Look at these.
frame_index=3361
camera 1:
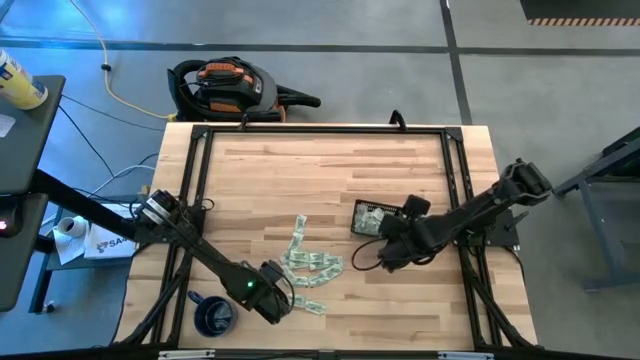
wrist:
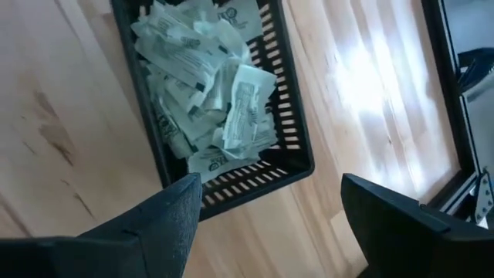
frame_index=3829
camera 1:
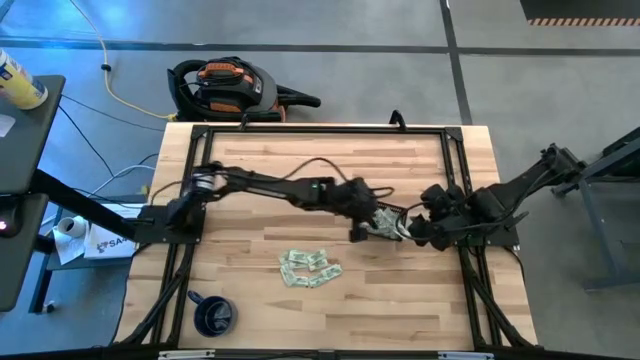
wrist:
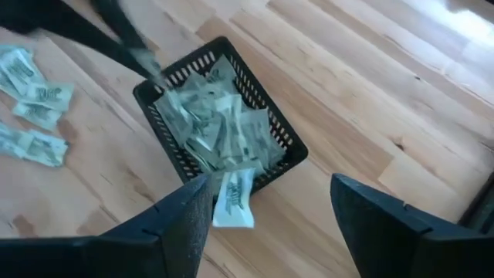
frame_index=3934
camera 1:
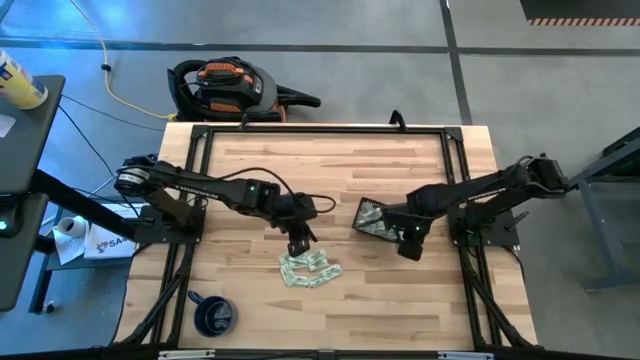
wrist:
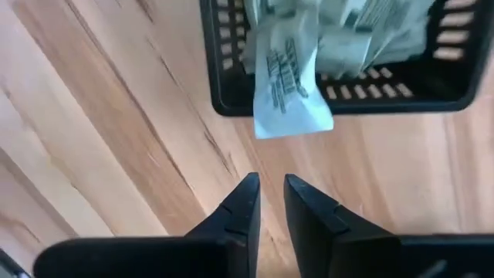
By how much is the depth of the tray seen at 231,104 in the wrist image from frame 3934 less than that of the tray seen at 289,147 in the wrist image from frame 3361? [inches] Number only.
3.6
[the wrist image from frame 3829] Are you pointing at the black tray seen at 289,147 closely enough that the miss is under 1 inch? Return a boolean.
false
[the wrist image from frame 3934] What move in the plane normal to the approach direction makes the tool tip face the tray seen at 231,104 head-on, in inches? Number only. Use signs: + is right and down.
-0.8, -1.2
